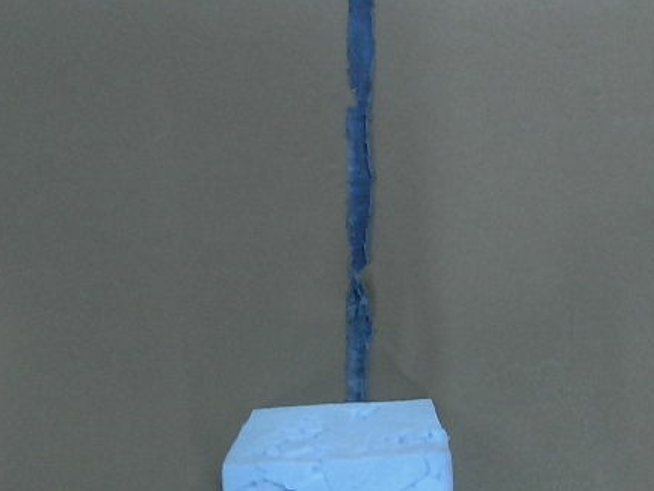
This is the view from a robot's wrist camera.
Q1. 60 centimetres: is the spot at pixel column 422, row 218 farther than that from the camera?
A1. no

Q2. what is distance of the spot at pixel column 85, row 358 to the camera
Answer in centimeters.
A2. 25.1 centimetres

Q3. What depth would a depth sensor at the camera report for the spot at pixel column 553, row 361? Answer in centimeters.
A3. 24.7 centimetres

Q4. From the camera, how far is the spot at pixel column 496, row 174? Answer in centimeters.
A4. 24.5 centimetres

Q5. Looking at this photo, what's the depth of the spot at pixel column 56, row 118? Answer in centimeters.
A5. 24.7 centimetres

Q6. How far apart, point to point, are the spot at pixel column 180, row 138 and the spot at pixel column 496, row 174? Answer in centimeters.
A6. 11.3 centimetres

